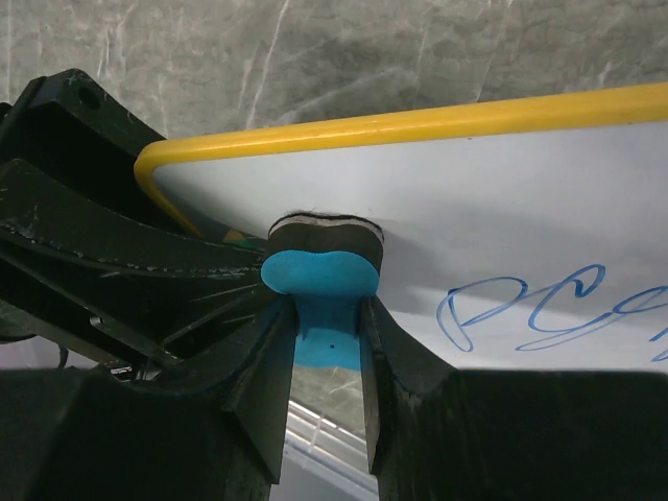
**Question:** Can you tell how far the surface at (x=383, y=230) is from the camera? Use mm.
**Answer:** 130

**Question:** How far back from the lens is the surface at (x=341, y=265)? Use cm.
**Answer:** 12.2

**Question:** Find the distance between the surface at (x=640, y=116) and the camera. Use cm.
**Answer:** 8.4

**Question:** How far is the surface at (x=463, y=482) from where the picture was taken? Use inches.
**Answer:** 1.4

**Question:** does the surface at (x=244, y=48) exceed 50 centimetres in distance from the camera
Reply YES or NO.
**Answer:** NO

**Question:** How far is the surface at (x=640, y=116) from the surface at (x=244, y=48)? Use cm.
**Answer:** 24.1

